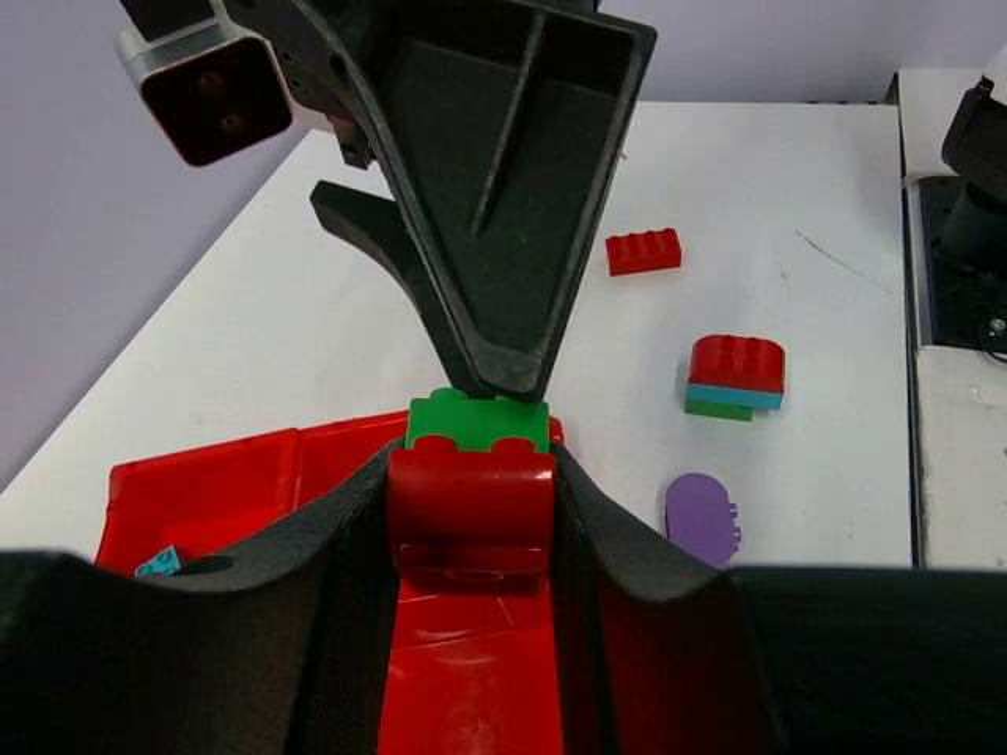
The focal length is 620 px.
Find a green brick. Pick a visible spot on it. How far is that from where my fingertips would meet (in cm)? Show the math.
Where the fingertips would meet: pixel (476, 454), depth ~ 14.9 cm
Green brick: pixel (480, 425), depth ~ 13.5 cm
Ahead = object depth - fingertip depth = 13.5 - 14.9 = -1.4 cm
Right of the fingertips ~ 0.1 cm
Down from the fingertips ~ -0.8 cm
Total distance = sqrt(ahead**2 + right**2 + down**2) = sqrt((-1.4)**2 + 0.1**2 + (-0.8)**2) = 1.6 cm
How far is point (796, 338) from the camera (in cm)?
48.1
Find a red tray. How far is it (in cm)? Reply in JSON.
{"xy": [205, 488], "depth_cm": 44.0}
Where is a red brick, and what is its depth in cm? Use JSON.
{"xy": [472, 500], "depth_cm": 11.6}
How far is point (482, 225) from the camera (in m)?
0.127
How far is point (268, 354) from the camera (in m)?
0.575
